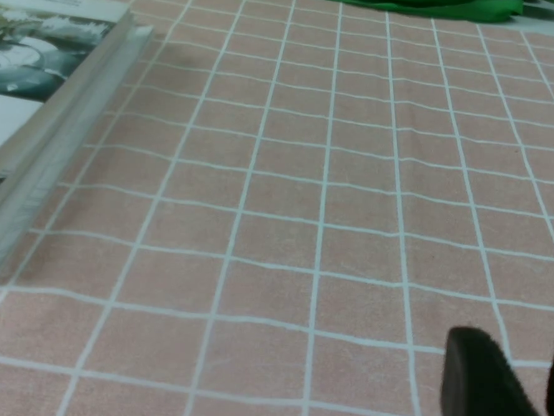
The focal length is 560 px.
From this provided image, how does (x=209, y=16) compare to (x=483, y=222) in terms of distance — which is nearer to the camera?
(x=483, y=222)

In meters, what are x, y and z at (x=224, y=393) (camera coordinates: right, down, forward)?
(-0.022, 0.079, 0.242)

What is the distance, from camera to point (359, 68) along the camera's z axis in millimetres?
511

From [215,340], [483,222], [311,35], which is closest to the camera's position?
[215,340]

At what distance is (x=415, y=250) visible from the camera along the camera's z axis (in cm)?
32.5

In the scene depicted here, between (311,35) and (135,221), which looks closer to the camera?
(135,221)

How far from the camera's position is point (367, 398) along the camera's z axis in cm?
24.4

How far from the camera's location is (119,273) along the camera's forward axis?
0.29m

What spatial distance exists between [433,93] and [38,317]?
36.1 centimetres

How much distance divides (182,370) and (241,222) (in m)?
0.11

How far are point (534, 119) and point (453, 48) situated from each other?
142 millimetres

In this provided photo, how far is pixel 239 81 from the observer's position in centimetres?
46.9

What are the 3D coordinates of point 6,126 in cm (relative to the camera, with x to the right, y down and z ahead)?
(-14.3, -4.3, 31.4)

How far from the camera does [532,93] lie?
0.50 m

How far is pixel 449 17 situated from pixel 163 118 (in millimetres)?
391

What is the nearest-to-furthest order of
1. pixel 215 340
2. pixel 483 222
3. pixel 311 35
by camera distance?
pixel 215 340, pixel 483 222, pixel 311 35

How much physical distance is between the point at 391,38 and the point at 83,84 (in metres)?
0.32

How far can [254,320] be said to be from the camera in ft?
0.90

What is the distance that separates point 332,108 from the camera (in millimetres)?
449

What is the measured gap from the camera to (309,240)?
12.80 inches

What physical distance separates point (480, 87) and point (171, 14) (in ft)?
0.99

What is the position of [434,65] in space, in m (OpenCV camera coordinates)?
(0.150, -0.135, 0.532)
